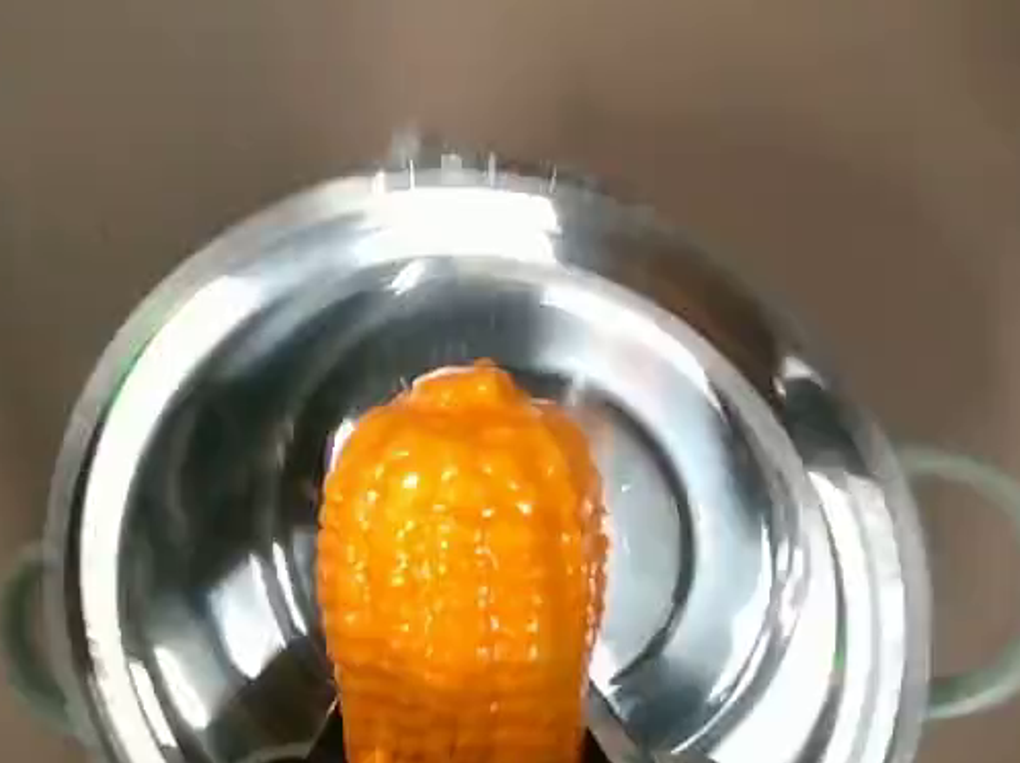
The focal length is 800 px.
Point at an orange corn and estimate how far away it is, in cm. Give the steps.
Location: (464, 630)
Edge pixels: (327, 637), (594, 637)
Size in the image = 594 - 327 = 267 px
Physical size ≈ 3.9 cm
Distance from the camera = focal length × physical size / size in the image = 800 × 3.9 / 267 = 11.7 cm
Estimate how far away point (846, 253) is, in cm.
31.1
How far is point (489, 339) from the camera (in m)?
0.197
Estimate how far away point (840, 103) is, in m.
0.305
